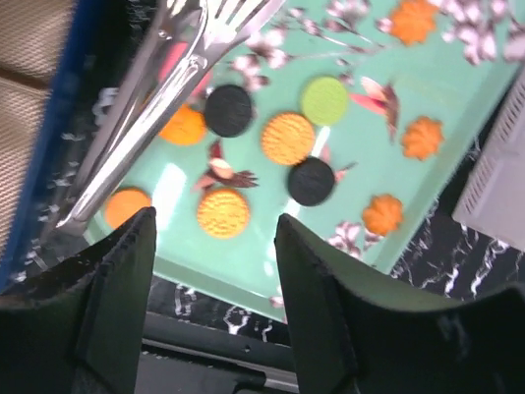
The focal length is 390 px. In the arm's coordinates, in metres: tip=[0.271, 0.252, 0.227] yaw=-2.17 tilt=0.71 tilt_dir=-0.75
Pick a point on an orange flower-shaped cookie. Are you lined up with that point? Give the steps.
Orange flower-shaped cookie: pixel (413, 22)
Going straight down, the gripper lands at: (187, 154)
Offset right in the picture ≈ 0.206 m
Offset up in the picture ≈ 0.117 m
Picture right, in the arm's axes = (cos(yaw), sin(yaw)) = (cos(-2.17), sin(-2.17)) = (-0.564, -0.826)
Picture up, in the arm's axes = (-sin(yaw), cos(yaw)) = (0.826, -0.564)
Move = offset right * picture right + offset up * picture up = 0.206 * (-0.564, -0.826) + 0.117 * (0.826, -0.564) = (-0.020, -0.236) m
New position = tip + move = (0.271, 0.252) + (-0.020, -0.236) = (0.251, 0.016) m
Length of the move = sqrt((-0.020)^2 + (-0.236)^2) = 0.237 m
Lined up (within 0.02 m)? 0.237 >= 0.02, so no
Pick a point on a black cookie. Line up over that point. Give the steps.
Black cookie: pixel (310, 177)
Going straight down, the gripper lands at: (187, 154)
Offset right in the picture ≈ 0.113 m
Offset up in the picture ≈ -0.023 m
Picture right, in the arm's axes = (cos(yaw), sin(yaw)) = (cos(-2.17), sin(-2.17)) = (-0.564, -0.826)
Picture up, in the arm's axes = (-sin(yaw), cos(yaw)) = (0.826, -0.564)
Move = offset right * picture right + offset up * picture up = 0.113 * (-0.564, -0.826) + (-0.023) * (0.826, -0.564) = (-0.083, -0.080) m
New position = tip + move = (0.271, 0.252) + (-0.083, -0.080) = (0.188, 0.172) m
Length of the move = sqrt((-0.083)^2 + (-0.080)^2) = 0.115 m
Already lined up (within 0.02 m)? 0.115 >= 0.02, so no
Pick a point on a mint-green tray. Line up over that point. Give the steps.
Mint-green tray: pixel (447, 81)
Going straight down, the gripper lands at: (187, 154)
Offset right in the picture ≈ 0.249 m
Offset up in the picture ≈ 0.064 m
Picture right, in the arm's axes = (cos(yaw), sin(yaw)) = (cos(-2.17), sin(-2.17)) = (-0.564, -0.826)
Picture up, in the arm's axes = (-sin(yaw), cos(yaw)) = (0.826, -0.564)
Move = offset right * picture right + offset up * picture up = 0.249 * (-0.564, -0.826) + 0.064 * (0.826, -0.564) = (-0.088, -0.242) m
New position = tip + move = (0.271, 0.252) + (-0.088, -0.242) = (0.183, 0.010) m
Length of the move = sqrt((-0.088)^2 + (-0.242)^2) = 0.258 m
Already lined up (within 0.02 m)? 0.258 >= 0.02, so no
